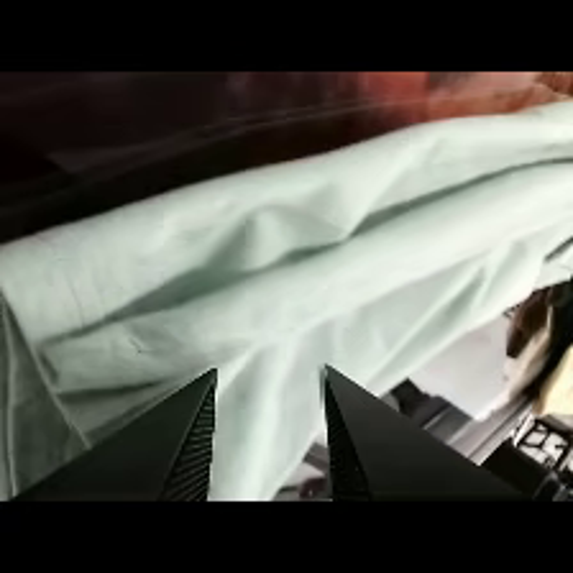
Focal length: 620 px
Estimate how far from the lens the spot at (70, 349) is. In cm, please. Just the number.

16.0

Measure how far the spot at (251, 185) and the spot at (533, 415) are from each other. In cm, please. Just the number.

85.7

What's the depth to the spot at (251, 185) in cm? Just the number.

18.1

What depth does the camera see the spot at (70, 152) at in cm? Just the number.

14.4

